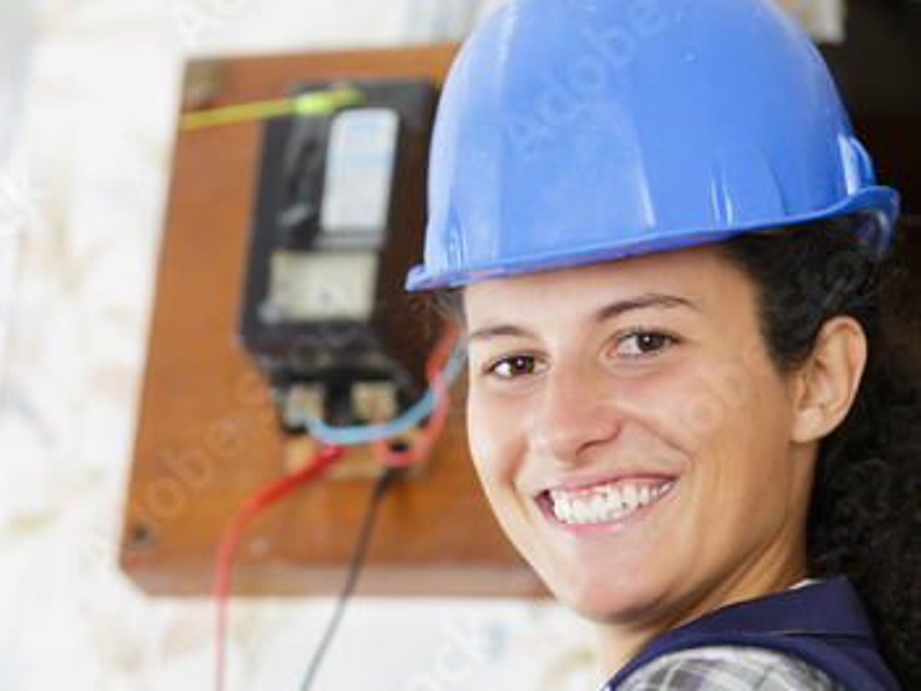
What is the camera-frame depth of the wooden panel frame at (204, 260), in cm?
168.2
